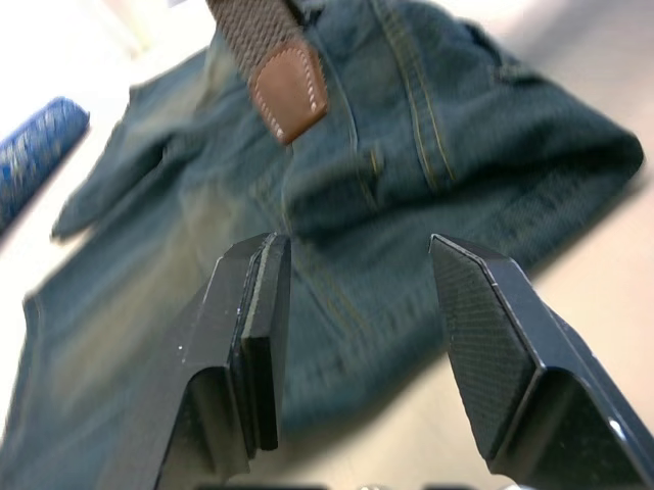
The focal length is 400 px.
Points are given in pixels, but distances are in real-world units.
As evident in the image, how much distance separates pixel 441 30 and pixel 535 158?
0.333ft

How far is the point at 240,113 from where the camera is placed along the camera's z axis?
0.31 meters

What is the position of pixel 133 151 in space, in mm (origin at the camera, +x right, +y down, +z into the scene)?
(-192, -90, 393)

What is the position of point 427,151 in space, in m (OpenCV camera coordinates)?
(0.043, -0.039, 0.172)

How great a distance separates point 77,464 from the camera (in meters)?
0.18

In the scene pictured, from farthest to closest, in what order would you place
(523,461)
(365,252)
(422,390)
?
1. (365,252)
2. (422,390)
3. (523,461)

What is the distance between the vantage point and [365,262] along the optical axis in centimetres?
16.6

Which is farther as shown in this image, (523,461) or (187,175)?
(187,175)

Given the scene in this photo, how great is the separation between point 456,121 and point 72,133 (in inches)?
23.53

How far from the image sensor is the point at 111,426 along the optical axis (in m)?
0.19

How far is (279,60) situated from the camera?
18.2 cm

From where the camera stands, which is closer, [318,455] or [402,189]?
[318,455]

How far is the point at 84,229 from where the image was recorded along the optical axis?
370mm

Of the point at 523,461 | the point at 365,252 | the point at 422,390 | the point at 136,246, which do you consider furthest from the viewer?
the point at 136,246

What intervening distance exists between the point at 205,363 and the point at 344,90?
202mm

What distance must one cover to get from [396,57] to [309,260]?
0.12 metres

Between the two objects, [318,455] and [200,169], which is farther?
[200,169]

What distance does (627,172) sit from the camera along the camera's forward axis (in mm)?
132

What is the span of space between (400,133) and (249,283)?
0.14 metres

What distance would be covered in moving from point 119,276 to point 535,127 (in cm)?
26.7

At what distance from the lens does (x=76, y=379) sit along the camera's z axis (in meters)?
0.23

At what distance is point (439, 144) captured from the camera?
16.9 centimetres

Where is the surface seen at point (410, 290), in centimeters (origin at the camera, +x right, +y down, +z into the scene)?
(3.0, 1.8, 14.6)
